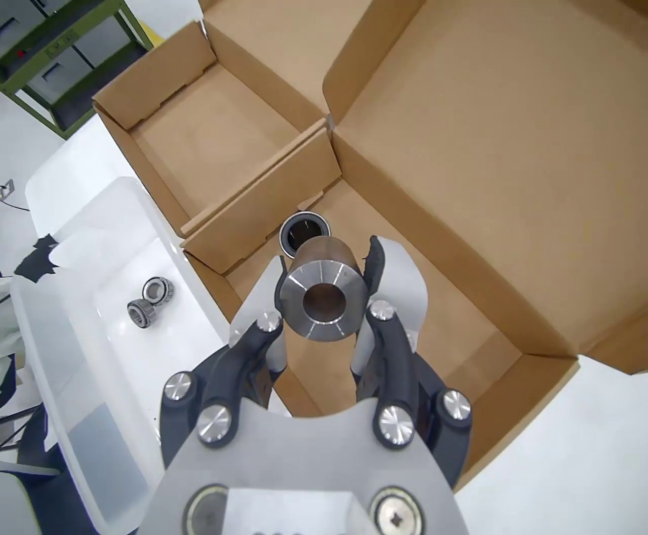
lens-to-steel cylinder sleeve at (324, 300) distance: 0.103 meters
farthest of the spot at (529, 310) and the spot at (472, 343): The spot at (472, 343)
the spot at (521, 381) camera distance: 0.206 meters
